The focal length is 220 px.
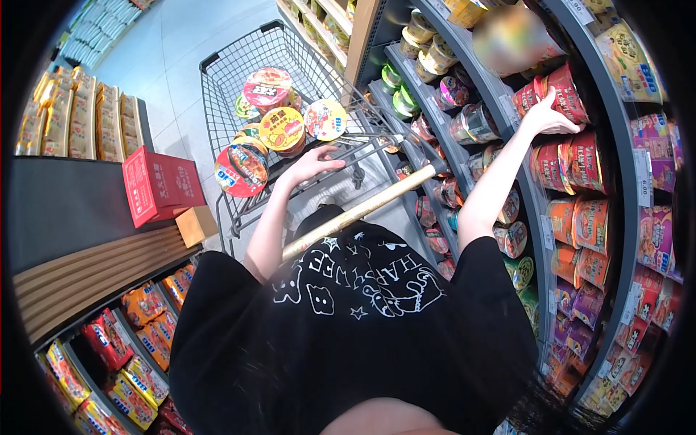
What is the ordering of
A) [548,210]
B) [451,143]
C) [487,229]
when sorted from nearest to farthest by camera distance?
[487,229], [548,210], [451,143]

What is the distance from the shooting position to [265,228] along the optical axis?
1.209ft

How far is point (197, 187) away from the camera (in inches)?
45.50

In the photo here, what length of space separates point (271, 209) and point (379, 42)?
680 mm

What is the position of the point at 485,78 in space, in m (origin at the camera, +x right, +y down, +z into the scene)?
(0.317, -0.329, 0.368)

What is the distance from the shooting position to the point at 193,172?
3.727 feet

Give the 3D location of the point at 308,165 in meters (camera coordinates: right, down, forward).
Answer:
(-0.080, -0.106, 0.422)

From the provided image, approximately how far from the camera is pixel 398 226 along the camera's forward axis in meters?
1.387

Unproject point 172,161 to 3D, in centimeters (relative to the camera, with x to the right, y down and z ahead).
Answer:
(-97.8, -32.0, 90.9)

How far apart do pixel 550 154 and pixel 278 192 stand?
582 mm

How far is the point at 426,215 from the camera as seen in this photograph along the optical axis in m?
1.186

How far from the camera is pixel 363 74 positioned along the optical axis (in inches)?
32.31

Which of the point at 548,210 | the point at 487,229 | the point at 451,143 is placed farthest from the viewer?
the point at 451,143

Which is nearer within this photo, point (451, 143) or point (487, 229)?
point (487, 229)

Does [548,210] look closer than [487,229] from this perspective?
No

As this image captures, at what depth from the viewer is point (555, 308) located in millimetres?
442

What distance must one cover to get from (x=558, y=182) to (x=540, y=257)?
243 mm

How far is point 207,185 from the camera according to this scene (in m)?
1.209

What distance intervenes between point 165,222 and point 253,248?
1.101 meters

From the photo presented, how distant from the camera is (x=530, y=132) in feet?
0.920

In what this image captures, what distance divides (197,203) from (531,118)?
1527 mm

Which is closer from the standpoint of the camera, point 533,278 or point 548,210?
point 548,210

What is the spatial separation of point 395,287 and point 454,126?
602 millimetres
